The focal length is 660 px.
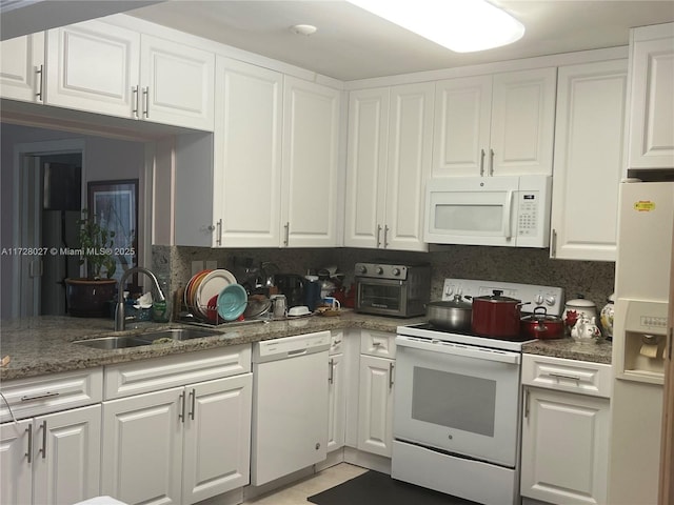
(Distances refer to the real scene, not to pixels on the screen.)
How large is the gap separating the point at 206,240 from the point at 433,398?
1.47 m

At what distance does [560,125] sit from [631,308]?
112cm

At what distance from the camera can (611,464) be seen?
2.87 meters

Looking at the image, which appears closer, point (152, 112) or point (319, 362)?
point (152, 112)

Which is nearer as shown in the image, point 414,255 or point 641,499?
point 641,499

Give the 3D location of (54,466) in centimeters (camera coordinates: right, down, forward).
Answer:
(-107, 81, 251)

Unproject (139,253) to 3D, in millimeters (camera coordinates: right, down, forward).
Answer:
(-1112, 3, 3740)

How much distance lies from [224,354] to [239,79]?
148cm

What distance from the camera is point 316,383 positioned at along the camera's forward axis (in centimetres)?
373

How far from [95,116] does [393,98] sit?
1841 millimetres

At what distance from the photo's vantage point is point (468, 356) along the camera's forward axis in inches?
133

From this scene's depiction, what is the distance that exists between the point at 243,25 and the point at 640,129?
1894 mm

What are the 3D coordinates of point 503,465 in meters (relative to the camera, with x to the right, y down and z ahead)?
(0.83, 1.06, 3.31)

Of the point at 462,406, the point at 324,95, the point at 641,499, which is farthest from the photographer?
the point at 324,95

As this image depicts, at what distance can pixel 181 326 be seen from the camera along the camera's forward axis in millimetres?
3426

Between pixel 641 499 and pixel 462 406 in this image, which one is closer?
pixel 641 499

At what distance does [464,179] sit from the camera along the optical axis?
3781 mm

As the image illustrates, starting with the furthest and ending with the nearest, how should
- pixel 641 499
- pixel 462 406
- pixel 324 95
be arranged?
pixel 324 95
pixel 462 406
pixel 641 499

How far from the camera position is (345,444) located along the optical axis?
4.00m

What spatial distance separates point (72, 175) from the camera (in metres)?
3.68

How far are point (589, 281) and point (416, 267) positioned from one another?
39.5 inches

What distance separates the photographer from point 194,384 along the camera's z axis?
3059 millimetres

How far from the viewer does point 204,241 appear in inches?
139
